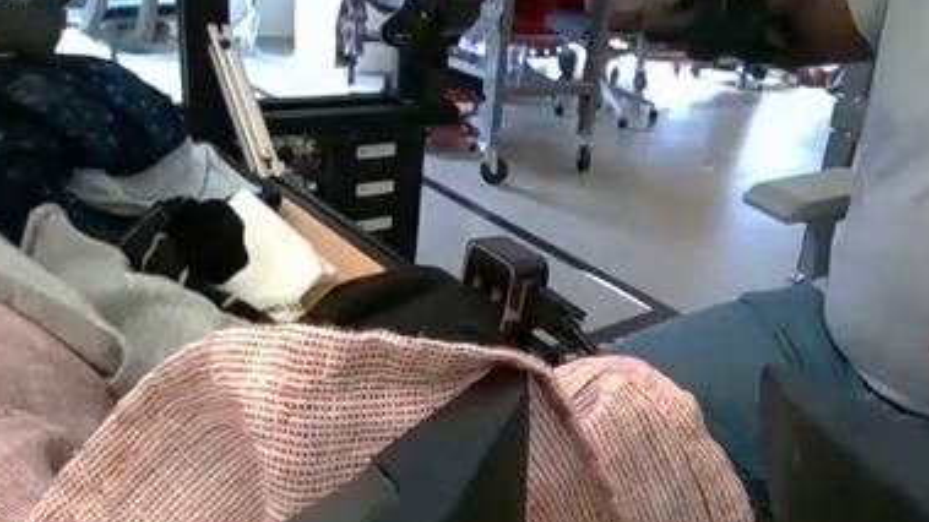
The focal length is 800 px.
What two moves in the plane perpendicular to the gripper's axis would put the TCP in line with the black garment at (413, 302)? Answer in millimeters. left 89 millimetres and down 105 millimetres
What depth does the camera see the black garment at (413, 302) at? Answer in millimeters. 415 millimetres
